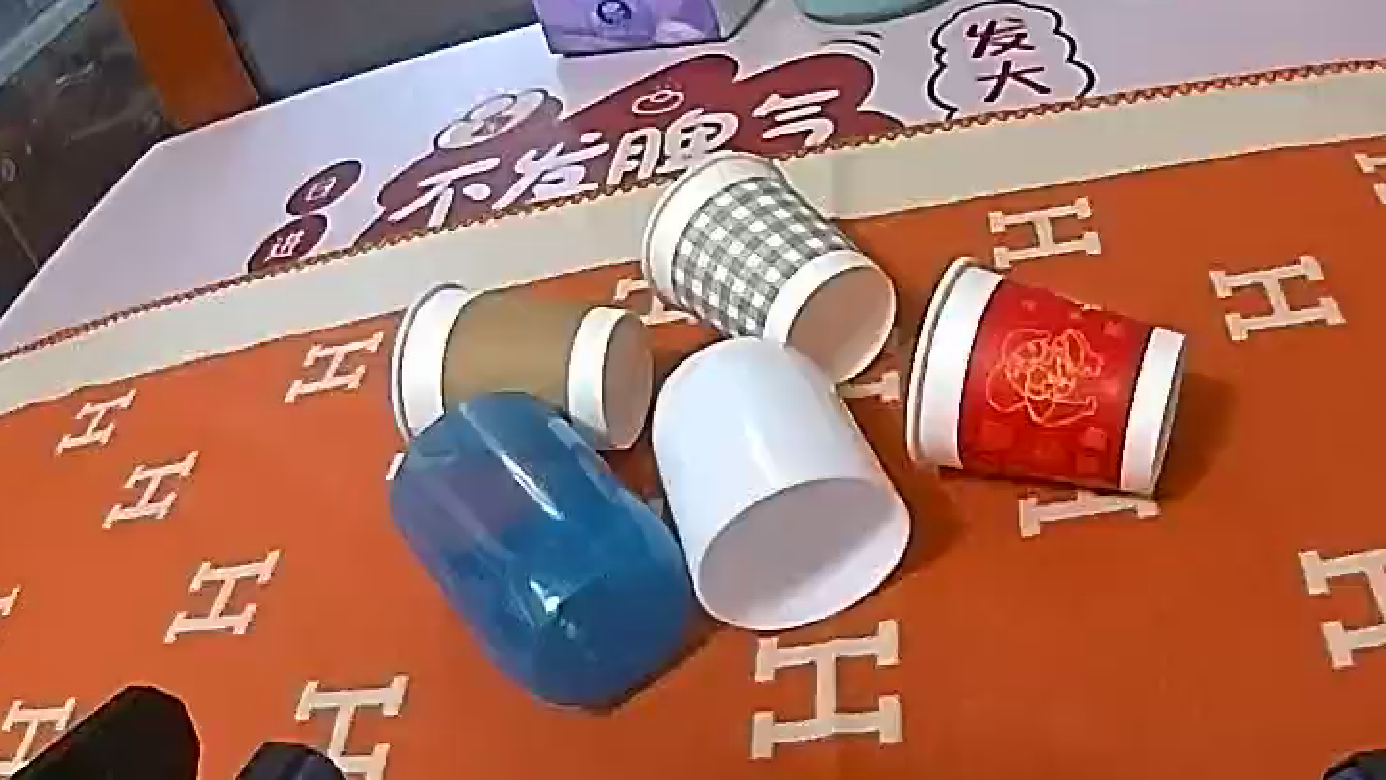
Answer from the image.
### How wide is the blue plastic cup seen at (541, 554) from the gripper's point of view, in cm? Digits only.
6.9

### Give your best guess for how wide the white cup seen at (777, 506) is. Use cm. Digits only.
6.4

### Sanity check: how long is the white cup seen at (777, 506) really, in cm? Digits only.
9.8

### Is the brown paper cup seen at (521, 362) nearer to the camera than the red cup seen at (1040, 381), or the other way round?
red cup

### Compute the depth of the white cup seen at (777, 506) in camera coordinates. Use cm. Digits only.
34.3

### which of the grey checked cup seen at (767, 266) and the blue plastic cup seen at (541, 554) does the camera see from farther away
grey checked cup

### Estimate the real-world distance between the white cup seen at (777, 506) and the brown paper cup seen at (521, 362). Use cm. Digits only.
13.5

